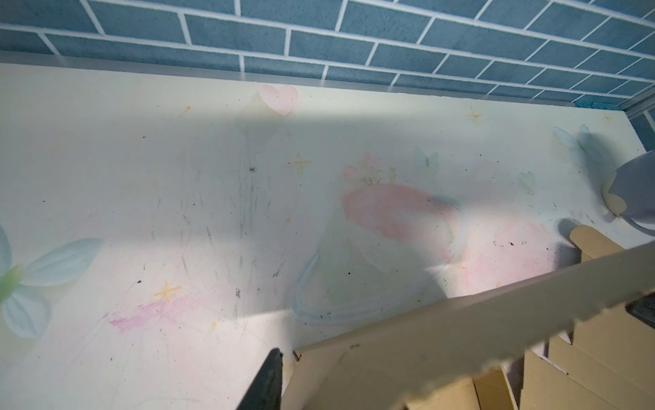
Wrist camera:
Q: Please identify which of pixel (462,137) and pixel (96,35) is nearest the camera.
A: Pixel (96,35).
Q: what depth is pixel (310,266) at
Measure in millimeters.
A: 267 millimeters.
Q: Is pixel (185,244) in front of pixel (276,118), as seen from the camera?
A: Yep.
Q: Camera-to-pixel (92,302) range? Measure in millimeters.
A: 213 millimeters.
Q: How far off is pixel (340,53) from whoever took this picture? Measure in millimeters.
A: 341 millimeters.
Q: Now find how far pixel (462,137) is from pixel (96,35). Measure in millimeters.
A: 523 millimeters.
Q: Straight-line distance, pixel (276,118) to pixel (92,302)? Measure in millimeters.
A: 269 millimeters.
